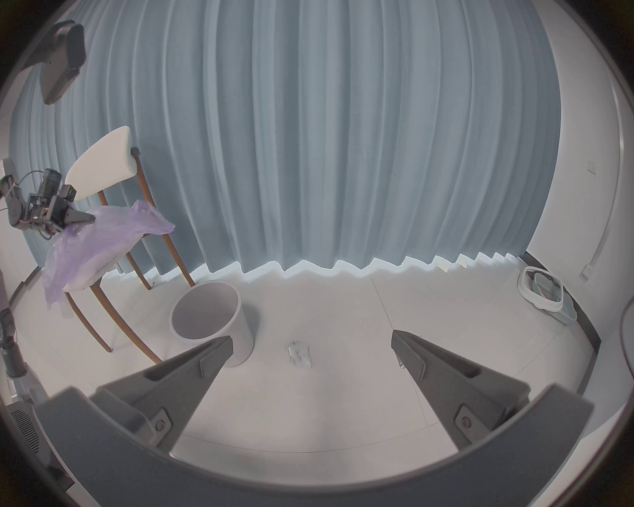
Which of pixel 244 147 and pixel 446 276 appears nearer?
pixel 244 147

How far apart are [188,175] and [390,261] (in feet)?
3.480

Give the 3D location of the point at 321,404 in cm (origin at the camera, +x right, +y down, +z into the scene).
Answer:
(1.5, 45.2, 41.8)

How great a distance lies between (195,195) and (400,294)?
3.406 ft

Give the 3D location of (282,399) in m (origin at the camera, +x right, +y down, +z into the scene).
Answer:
(-0.104, 0.447, 0.430)

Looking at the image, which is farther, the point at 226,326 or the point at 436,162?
the point at 436,162

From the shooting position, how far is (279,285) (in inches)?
33.18

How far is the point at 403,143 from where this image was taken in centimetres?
58.3

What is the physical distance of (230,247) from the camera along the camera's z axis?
0.880 metres

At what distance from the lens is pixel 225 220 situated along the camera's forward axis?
792 mm

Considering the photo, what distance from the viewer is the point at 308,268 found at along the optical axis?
0.947m

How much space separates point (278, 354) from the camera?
556 millimetres

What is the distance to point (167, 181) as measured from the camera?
0.608 m

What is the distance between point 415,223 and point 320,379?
78.1 cm

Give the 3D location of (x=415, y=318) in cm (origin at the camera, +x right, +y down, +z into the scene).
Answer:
(42.1, 27.4, 65.3)

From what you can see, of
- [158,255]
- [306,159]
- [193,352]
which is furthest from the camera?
[158,255]

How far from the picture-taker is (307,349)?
570 millimetres

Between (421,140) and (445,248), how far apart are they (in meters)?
0.599

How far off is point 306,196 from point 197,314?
0.637 m

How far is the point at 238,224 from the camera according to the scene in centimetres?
72.2

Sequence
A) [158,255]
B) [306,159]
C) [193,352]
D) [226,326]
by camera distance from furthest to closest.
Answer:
[158,255]
[306,159]
[226,326]
[193,352]

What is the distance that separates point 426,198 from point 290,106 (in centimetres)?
69.3
